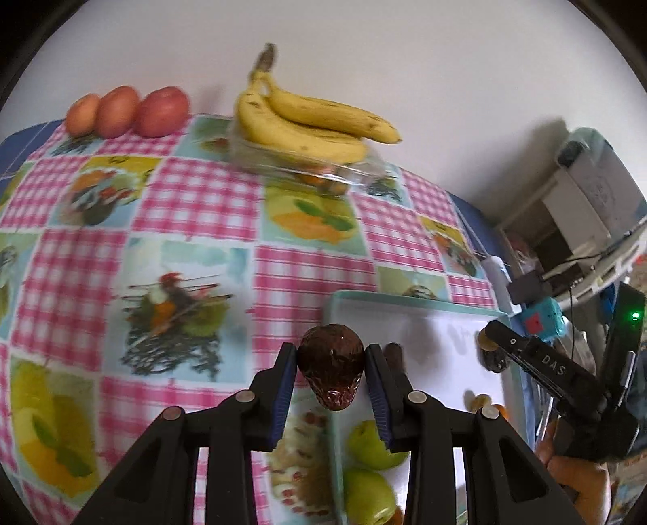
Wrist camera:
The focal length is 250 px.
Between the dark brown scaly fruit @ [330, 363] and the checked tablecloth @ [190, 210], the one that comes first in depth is the dark brown scaly fruit.
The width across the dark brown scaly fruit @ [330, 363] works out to 3.2 centimeters.
